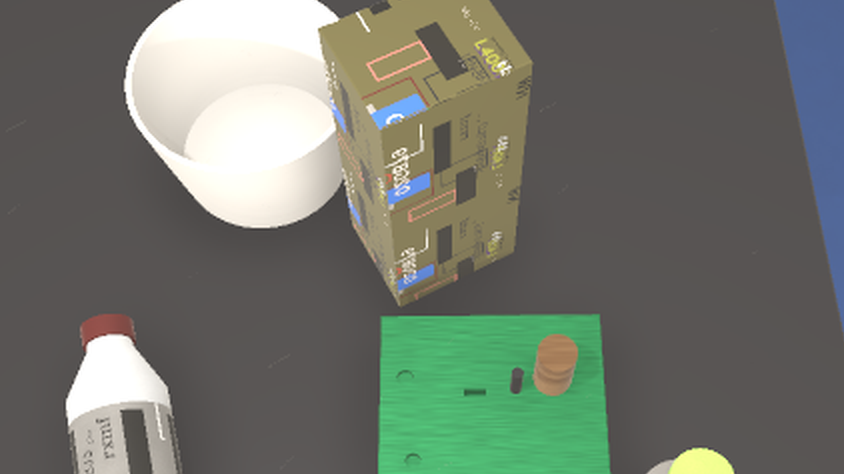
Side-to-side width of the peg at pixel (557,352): 22 millimeters
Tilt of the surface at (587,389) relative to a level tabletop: 0°
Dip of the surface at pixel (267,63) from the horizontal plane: 81°
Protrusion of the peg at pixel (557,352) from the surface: 38 millimeters
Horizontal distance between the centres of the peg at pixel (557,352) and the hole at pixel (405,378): 85 millimeters
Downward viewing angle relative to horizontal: 61°
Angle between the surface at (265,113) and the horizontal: 0°
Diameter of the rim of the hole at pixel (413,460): 9 millimeters
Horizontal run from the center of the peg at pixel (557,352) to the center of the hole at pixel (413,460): 94 millimeters
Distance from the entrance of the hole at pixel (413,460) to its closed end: 4 millimeters
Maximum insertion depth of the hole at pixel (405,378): 4 millimeters
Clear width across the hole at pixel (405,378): 10 millimeters
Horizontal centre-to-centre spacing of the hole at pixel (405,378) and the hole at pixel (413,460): 50 millimeters
